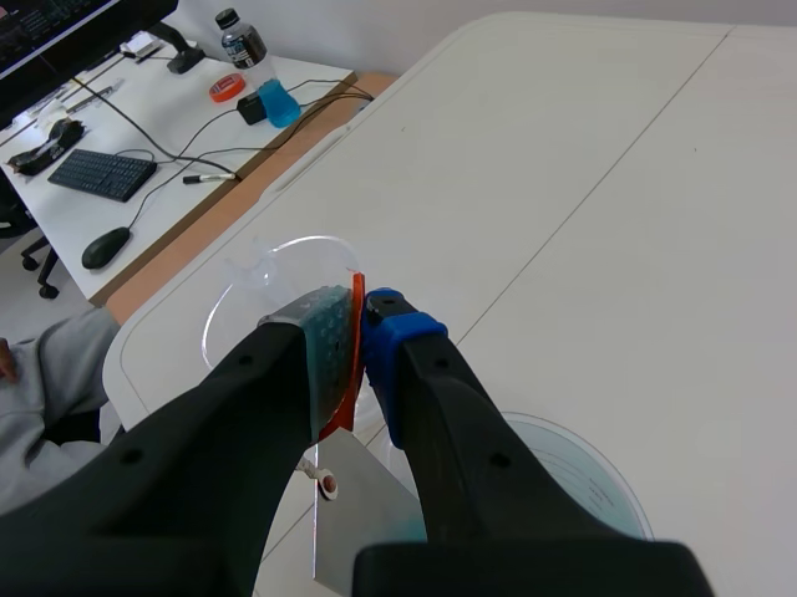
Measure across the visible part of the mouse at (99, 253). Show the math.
Actual size ≈ 10.4 cm
Endpoints: (85, 268), (124, 228)
Size in pixels = √((124 - 85)² + (268 - 228)²) = 56 px
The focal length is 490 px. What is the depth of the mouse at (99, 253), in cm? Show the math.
Depth = focal length · actual size / size in pixels = 490 · 10.4 / 56 = 91.0 cm
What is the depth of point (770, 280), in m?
0.263
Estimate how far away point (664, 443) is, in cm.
23.4
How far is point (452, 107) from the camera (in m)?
0.461
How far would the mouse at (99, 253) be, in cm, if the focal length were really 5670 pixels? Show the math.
Depth = focal length · actual size / size in pixels = 5670 · 10.4 / 56 = 1053.0 cm
